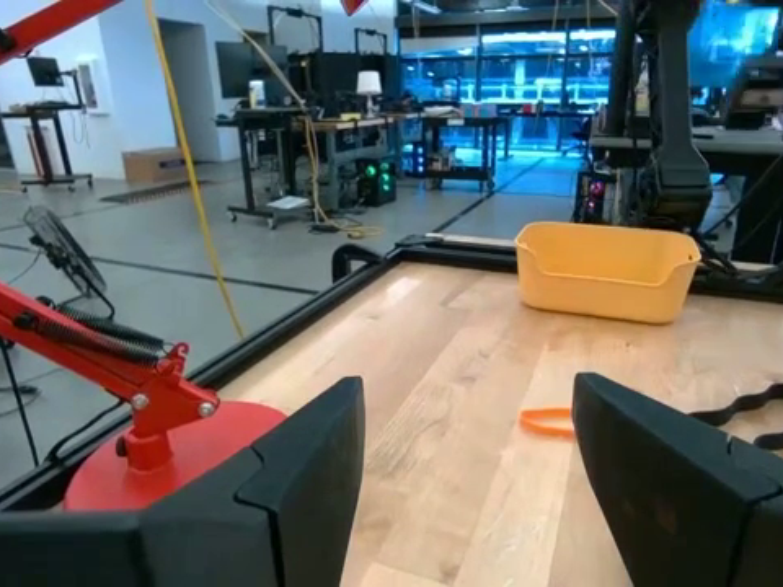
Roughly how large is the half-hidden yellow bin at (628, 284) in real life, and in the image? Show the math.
Actual span ≈ 18.4 cm
Opposite edges: (518, 261), (690, 281)
Span in the image = sqrt((690 - 518)^2 + (281 - 261)^2) = 173 px
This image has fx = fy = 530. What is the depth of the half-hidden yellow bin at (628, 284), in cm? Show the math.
Depth = focal length * actual span / span in the image = 530 * 18.4 / 173 = 56.4 cm
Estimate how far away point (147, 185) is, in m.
5.738
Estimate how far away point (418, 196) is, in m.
5.090
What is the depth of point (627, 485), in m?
0.084
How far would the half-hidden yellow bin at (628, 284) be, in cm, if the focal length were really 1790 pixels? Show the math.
Depth = focal length * actual span / span in the image = 1790 * 18.4 / 173 = 190.4 cm
